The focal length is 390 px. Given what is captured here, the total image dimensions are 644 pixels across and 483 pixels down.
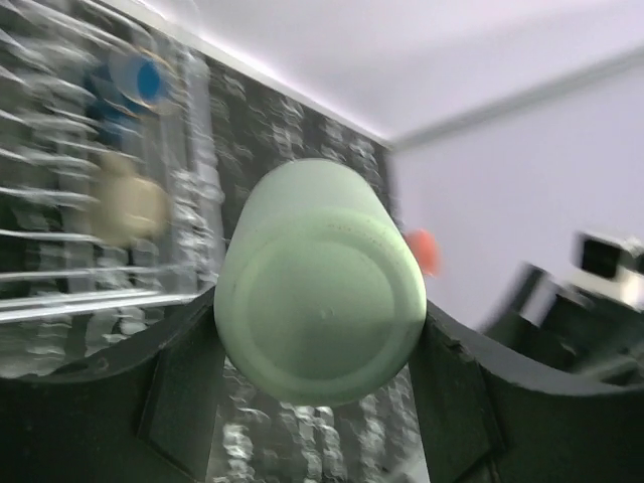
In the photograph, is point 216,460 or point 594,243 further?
point 216,460

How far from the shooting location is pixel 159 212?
36.3cm

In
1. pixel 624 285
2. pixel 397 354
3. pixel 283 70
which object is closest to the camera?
pixel 397 354

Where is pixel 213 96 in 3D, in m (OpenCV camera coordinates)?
(-0.155, -0.210, 0.550)

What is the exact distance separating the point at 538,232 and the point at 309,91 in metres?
0.57

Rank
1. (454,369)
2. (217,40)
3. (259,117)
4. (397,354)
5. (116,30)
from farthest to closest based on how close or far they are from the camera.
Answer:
(259,117), (217,40), (116,30), (397,354), (454,369)

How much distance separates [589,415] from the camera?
48mm

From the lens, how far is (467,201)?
0.94 m

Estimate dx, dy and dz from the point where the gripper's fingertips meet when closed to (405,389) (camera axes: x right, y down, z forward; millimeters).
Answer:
(177, 292, 691)

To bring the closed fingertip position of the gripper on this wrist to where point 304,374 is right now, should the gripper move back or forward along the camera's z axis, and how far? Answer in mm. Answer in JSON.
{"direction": "back", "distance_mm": 38}

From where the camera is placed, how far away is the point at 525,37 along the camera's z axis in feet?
2.20

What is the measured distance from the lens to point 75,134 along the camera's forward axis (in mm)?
387

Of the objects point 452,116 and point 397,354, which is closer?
point 397,354

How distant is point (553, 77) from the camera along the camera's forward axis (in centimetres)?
82.0

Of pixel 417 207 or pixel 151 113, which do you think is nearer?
pixel 151 113

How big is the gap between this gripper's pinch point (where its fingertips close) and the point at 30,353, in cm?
31.3

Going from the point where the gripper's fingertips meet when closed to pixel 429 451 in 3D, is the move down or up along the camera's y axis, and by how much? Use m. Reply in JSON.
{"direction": "down", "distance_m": 0.038}

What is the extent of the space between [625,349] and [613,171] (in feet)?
2.04

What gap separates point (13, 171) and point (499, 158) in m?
0.89

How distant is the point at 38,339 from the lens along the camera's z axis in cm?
33.5

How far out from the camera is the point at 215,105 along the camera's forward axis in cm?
55.0

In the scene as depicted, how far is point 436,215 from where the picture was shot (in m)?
0.98

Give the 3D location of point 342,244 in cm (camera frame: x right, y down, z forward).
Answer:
(0.5, 0.0, 10.3)

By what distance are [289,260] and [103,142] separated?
0.39 meters

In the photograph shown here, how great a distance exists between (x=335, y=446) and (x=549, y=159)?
2.369 feet

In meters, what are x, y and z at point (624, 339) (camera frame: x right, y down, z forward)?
(0.240, 0.075, 0.309)

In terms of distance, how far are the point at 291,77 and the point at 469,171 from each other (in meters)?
0.49
